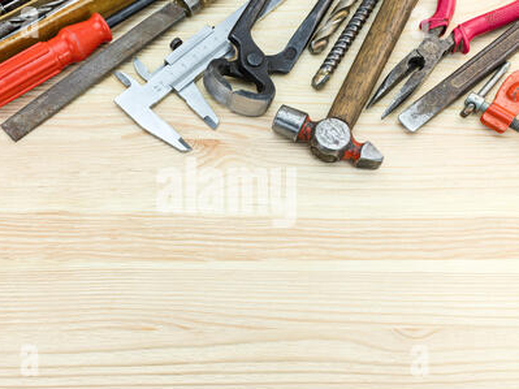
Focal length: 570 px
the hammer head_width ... 3.1 cm
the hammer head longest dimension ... 8.5 cm
